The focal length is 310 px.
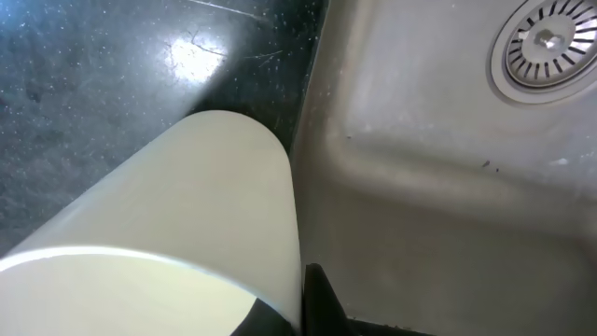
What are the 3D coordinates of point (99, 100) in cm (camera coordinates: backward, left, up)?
(-13.6, 9.0, 3.2)

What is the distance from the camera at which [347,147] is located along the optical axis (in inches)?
13.59

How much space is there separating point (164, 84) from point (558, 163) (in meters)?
0.408

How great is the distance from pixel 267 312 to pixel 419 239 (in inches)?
11.63

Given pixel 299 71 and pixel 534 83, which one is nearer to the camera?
pixel 299 71

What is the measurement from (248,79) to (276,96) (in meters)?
0.013

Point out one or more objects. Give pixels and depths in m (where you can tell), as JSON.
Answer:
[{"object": "sink wall", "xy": [448, 187], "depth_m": 0.355}, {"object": "cream cup", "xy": [177, 232]}]

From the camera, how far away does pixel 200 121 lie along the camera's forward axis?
4.91 inches

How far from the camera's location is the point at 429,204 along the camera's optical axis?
1.169 ft

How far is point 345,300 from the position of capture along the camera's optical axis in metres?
0.257

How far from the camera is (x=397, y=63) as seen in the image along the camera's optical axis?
11.34 inches

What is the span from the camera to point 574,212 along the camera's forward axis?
35.8cm

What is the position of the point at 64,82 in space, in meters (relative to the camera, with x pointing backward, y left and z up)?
(-0.132, 0.103, 0.039)

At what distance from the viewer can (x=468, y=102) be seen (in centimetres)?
30.6

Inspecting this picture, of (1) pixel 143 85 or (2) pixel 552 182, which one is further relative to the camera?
(2) pixel 552 182

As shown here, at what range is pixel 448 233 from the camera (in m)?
0.338

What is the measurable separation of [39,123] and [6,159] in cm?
3.9
